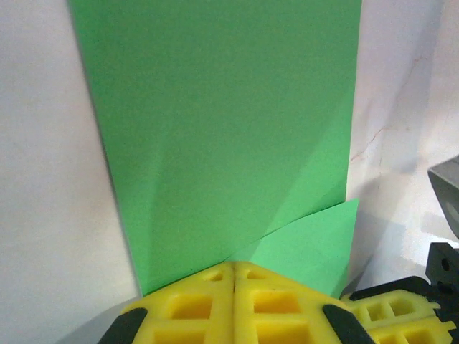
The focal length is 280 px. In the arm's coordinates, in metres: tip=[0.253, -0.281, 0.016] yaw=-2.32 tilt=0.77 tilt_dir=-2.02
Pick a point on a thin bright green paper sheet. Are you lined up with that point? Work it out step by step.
Thin bright green paper sheet: pixel (308, 251)
Going straight down, the gripper lands at: (231, 274)
Error right in the picture ≈ 0.043 m
Error up in the picture ≈ -0.007 m (measured parallel to the ground, though from here the point appears above the landing spot)
Picture right, in the arm's axes = (cos(yaw), sin(yaw)) = (cos(-2.32), sin(-2.32)) = (-0.681, -0.732)
Picture up, in the arm's axes = (-sin(yaw), cos(yaw)) = (0.732, -0.681)
Move = error right × picture right + error up × picture up = 0.043 × (-0.681, -0.732) + (-0.007) × (0.732, -0.681) = (-0.034, -0.027) m
Goal = tip + move = (0.253, -0.281) + (-0.034, -0.027) = (0.219, -0.308) m
Length of the move = √((-0.034)² + (-0.027)²) = 0.043 m
Lined up (within 0.02 m)? 0.043 ≥ 0.02, so no
